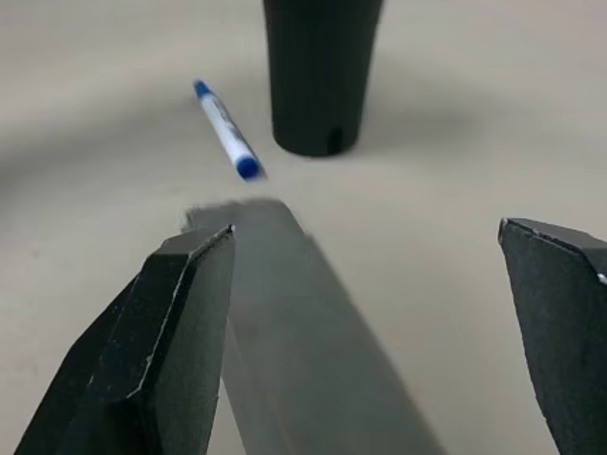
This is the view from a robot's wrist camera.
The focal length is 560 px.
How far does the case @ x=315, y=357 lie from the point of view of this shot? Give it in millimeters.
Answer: The depth is 203 mm.
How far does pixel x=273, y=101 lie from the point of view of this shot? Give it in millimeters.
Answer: The depth is 341 mm.
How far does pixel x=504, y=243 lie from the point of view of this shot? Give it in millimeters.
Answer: The depth is 105 mm.
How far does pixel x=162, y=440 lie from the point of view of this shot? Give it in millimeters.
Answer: The depth is 65 mm.
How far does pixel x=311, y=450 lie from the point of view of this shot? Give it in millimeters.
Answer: The depth is 175 mm.
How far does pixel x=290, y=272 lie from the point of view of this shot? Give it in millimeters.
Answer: The depth is 236 mm.
